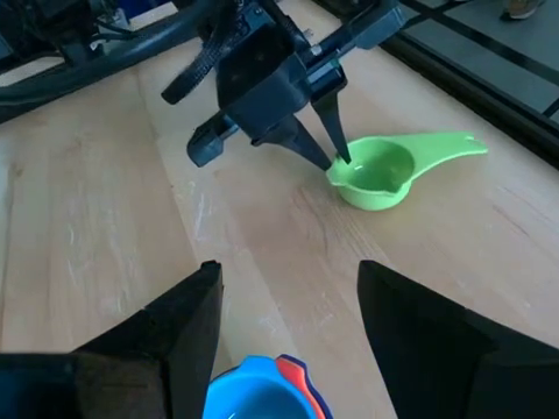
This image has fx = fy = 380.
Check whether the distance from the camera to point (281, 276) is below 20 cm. no
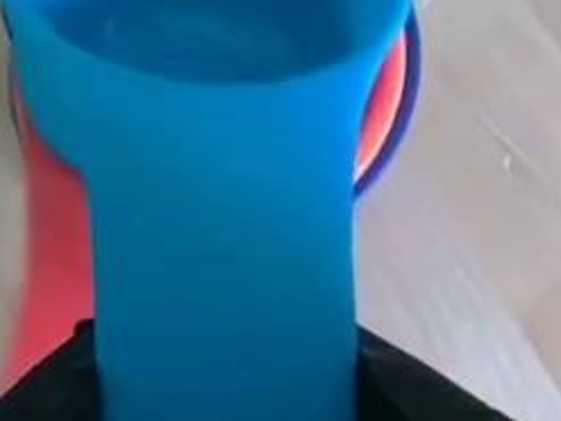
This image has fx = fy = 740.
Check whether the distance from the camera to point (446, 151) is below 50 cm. yes
